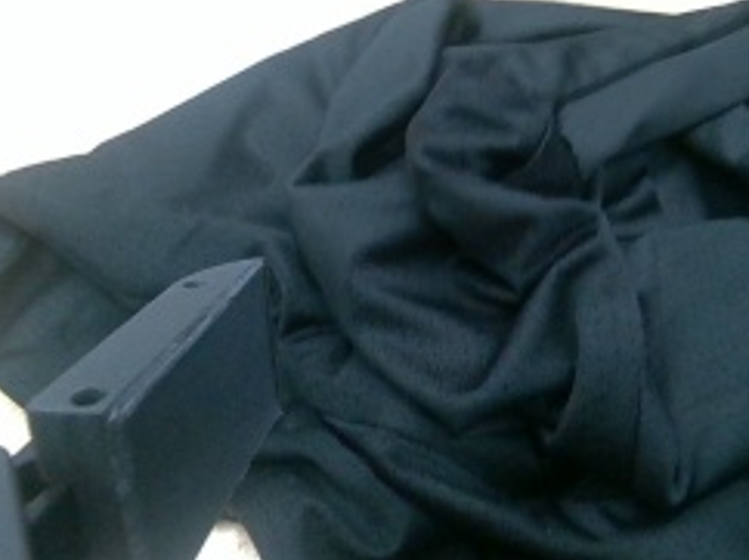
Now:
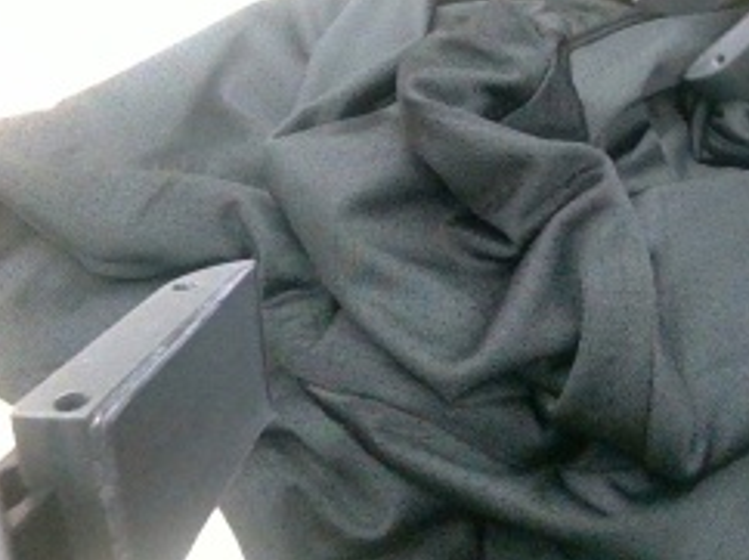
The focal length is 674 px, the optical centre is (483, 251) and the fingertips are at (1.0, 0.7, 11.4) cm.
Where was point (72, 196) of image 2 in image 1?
[110, 236]
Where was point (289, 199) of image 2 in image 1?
[308, 242]
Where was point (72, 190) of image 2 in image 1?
[110, 230]
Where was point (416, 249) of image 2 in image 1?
[424, 291]
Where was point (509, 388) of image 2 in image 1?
[508, 421]
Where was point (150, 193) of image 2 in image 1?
[181, 235]
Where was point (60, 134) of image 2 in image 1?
[98, 177]
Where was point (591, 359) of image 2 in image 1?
[585, 396]
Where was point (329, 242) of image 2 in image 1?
[344, 282]
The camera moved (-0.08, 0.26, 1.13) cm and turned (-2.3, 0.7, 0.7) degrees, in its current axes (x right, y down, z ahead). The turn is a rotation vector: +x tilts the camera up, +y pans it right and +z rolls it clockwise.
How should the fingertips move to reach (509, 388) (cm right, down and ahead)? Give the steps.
In image 1: (508, 421)
Lens distortion: small
Without the rotation = (508, 421) rotated by (2.3, -0.7, -0.7) degrees = (501, 392)
Disparity in x = 501 - 509 = -8 px, too small to triangulate
Estimated depth ≈ 13.5 cm
Right of the camera = (x - centre x) · depth / focal length = (509 - 483) · 13.5 / 674 = 0.5 cm
Down from the camera = (y - centre y) · depth / focal length = (388 - 251) · 13.5 / 674 = 2.7 cm
From the fingertips = (right, down, depth) - fingertips = (0.5, 2.7, 13.5) - (1.0, 0.7, 11.4) = (-0.5, 2.0, 2.1) cm
If I closed now, would that point be between the fingertips? no
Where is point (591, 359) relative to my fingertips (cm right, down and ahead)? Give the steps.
In image 1: (585, 396)
Lens distortion: small
Without the rotation = (585, 396) rotated by (2.3, -0.7, -0.7) degrees = (577, 366)
Disparity in x = 577 - 591 = -14 px
Pixels from centre = 577 - 483 = 94 px
Depth = (focal length · move right - pixels from centre · move ahead) / disparity = (674 · (-0.08) - 94 · 1.13) / (-14) = (-53.92 - 106.22) / (-14) = -160.14 / (-14) = 11.4 cm
Right of the camera = (x - centre x) · depth / focal length = (591 - 483) · 11.4 / 674 = 1.8 cm
Down from the camera = (y - centre y) · depth / focal length = (359 - 251) · 11.4 / 674 = 1.8 cm
From the fingertips = (right, down, depth) - fingertips = (1.8, 1.8, 11.4) - (1.0, 0.7, 11.4) = (0.8, 1.1, 0.0) cm
If I closed now, would that point be between the fingertips? maybe
